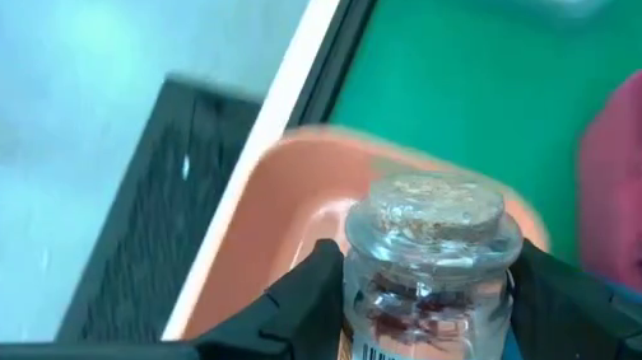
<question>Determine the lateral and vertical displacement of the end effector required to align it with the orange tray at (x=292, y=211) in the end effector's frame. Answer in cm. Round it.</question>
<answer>7 centimeters left; 5 centimeters down</answer>
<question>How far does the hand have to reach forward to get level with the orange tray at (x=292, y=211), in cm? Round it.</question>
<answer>roughly 15 centimeters</answer>
